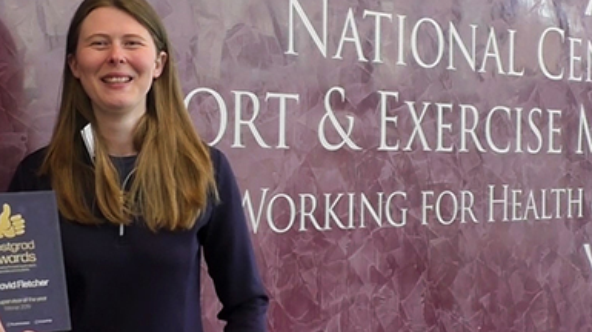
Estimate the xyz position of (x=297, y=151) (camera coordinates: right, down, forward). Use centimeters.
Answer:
(0, -4, 276)

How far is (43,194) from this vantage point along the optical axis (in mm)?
1737

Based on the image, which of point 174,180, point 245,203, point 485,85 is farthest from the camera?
point 485,85

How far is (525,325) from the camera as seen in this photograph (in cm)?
345

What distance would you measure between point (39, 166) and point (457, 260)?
61.1 inches

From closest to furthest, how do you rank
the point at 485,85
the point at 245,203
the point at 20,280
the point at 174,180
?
the point at 20,280
the point at 174,180
the point at 245,203
the point at 485,85

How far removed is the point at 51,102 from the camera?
7.54ft

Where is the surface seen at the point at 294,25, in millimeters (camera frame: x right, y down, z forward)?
(-5, -355, 2759)

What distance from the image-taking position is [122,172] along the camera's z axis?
6.56 feet

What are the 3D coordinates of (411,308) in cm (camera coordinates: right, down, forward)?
(32, 39, 307)

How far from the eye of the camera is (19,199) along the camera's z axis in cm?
171

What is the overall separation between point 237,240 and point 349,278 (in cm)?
85

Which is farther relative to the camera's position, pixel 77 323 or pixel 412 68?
pixel 412 68

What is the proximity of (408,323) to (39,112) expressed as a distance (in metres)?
1.28

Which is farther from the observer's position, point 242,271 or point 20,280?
point 242,271

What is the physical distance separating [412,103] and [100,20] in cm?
130

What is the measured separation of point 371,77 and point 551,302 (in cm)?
107

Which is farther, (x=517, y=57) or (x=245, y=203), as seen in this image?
(x=517, y=57)

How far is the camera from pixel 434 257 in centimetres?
315

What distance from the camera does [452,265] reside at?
3.20 meters

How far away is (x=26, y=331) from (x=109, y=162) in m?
0.41

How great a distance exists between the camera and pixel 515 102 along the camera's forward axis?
3.42 m

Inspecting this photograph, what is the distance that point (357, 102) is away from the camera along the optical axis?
2.93m
